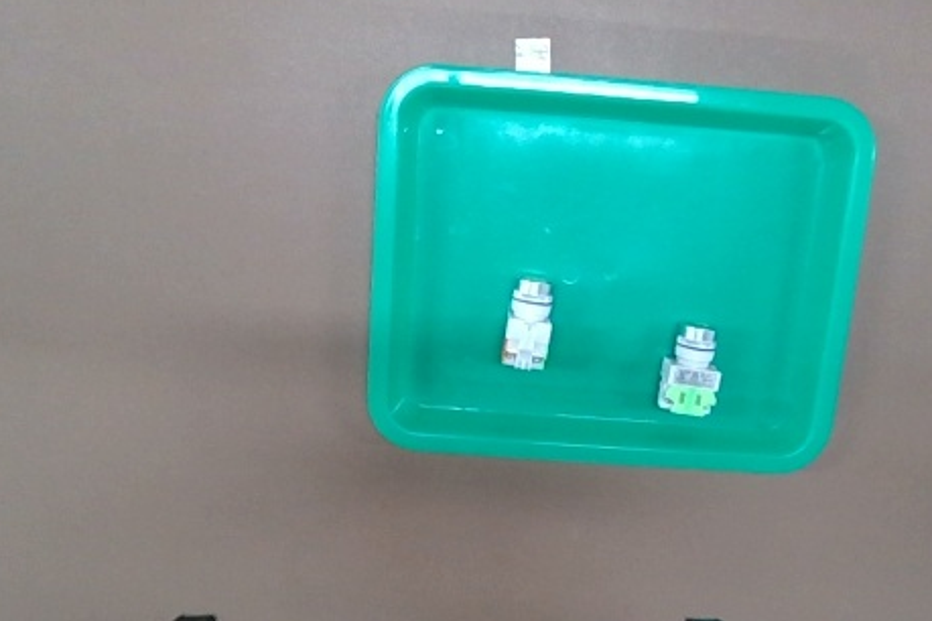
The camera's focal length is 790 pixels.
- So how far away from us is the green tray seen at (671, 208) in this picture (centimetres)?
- It's roughly 55.8 centimetres from the lens.
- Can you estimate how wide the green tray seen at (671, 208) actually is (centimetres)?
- Maybe 33.0 centimetres.
